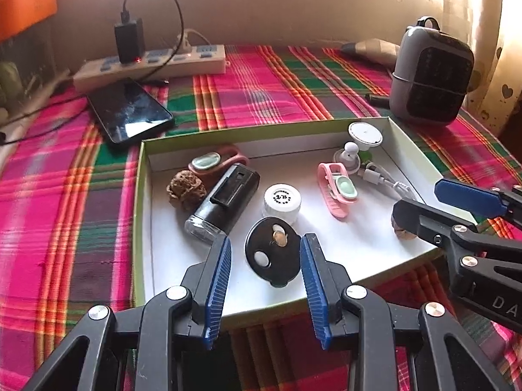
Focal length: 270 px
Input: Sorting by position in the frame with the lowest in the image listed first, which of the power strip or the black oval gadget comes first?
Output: the black oval gadget
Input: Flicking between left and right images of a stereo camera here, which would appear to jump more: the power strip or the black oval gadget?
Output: the black oval gadget
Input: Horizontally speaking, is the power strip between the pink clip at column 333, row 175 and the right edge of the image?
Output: no
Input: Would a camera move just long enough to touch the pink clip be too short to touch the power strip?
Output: yes
